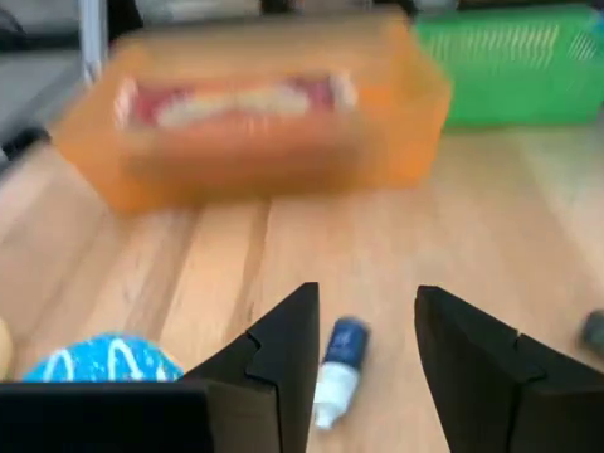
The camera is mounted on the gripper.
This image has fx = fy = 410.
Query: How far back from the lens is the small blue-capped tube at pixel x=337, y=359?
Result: 0.176 meters
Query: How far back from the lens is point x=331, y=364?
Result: 0.175 meters
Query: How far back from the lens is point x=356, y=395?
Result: 0.178 meters
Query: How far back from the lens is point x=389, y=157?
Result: 0.265 meters
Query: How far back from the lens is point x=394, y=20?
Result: 0.368 meters
